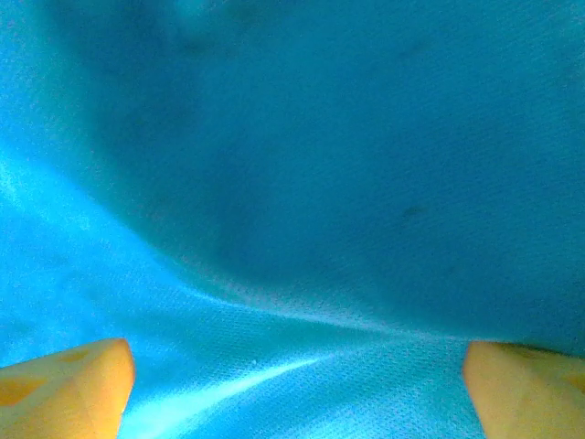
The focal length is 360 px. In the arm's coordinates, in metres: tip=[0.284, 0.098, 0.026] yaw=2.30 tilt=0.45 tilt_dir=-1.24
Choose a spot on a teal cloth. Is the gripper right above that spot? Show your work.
Teal cloth: pixel (364, 169)
Spot straight below the gripper: (320, 325)
Offset right in the image: about 0.012 m
Offset up in the image: about 0.047 m
Image right, in the arm's axes = (cos(yaw), sin(yaw)) = (cos(2.30), sin(2.30)) = (-0.666, 0.746)
Image up, in the arm's axes = (-sin(yaw), cos(yaw)) = (-0.746, -0.666)
Move = offset right * image right + offset up * image up = 0.012 * (-0.666, 0.746) + 0.047 * (-0.746, -0.666) = (-0.043, -0.022) m
Target = tip + move = (0.284, 0.098) + (-0.043, -0.022) = (0.241, 0.076) m
Distance to move = sqrt((-0.043)^2 + (-0.022)^2) = 0.048 m
Lined up (within 0.02 m)? 0.048 >= 0.02, so no
